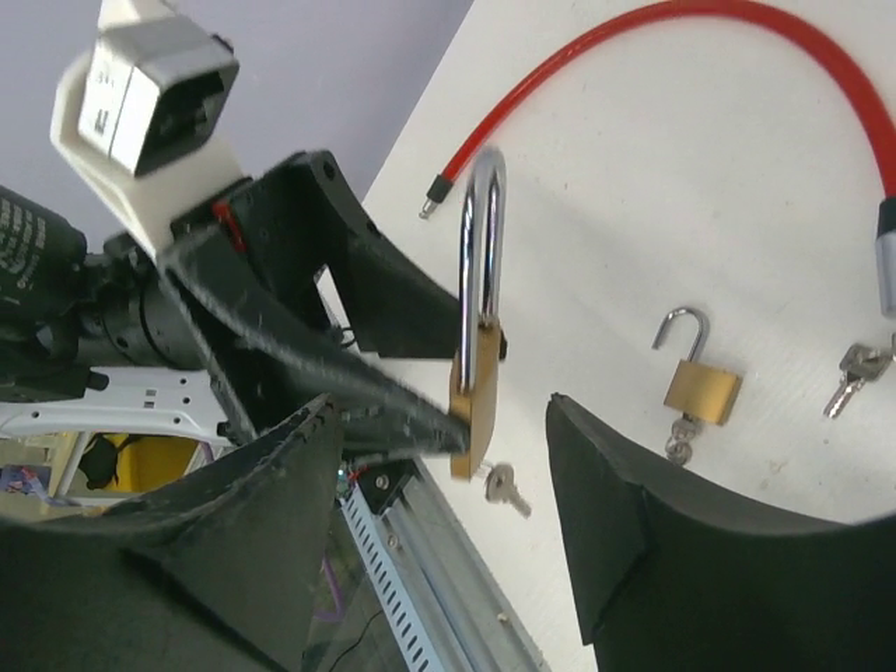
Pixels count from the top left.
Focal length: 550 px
Prompt: Does the key at pixel [863, 364] lie on the left-hand or right-hand side of the gripper?
Response: Right, as far as I can tell.

Prompt: Given the gripper's current pointing direction, how far ahead of the fingertips is the brass padlock at pixel [473, 370]?
Response: I'd say 37mm.

Prompt: tcp to the key at pixel [863, 364] along the approach axis, how far
Response: Roughly 86mm.

Prompt: I'm aiming for the brass padlock at pixel [473, 370]: left or right from here?
Response: Confirmed: right.

